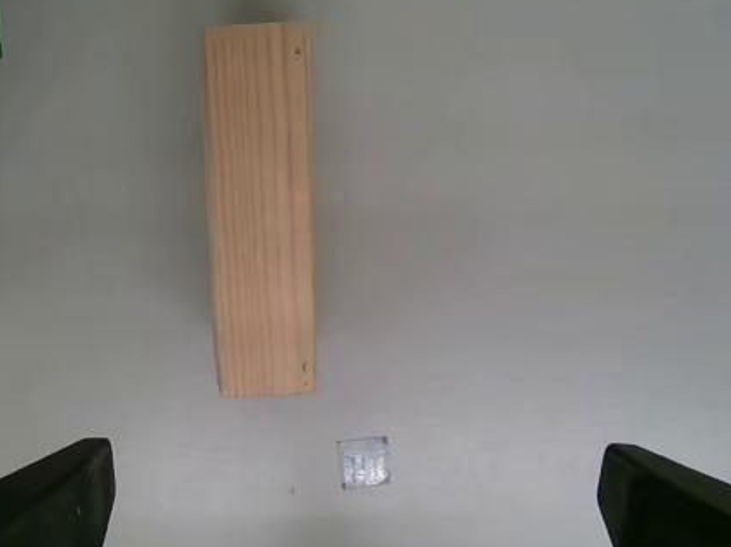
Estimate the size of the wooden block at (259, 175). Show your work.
Actual span ≈ 12.3 cm
Opposite edges: (258, 25), (261, 394)
Span in pixels = sqrt((261 - 258)^2 + (394 - 25)^2) = 369 px
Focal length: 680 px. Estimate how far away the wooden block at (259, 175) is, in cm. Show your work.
Depth = focal length * actual span / span in pixels = 680 * 12.3 / 369 = 22.7 cm
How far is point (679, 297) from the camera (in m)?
0.301
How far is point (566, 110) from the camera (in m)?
0.278
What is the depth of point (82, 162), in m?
0.281
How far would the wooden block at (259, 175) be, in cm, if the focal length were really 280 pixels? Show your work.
Depth = focal length * actual span / span in pixels = 280 * 12.3 / 369 = 9.3 cm
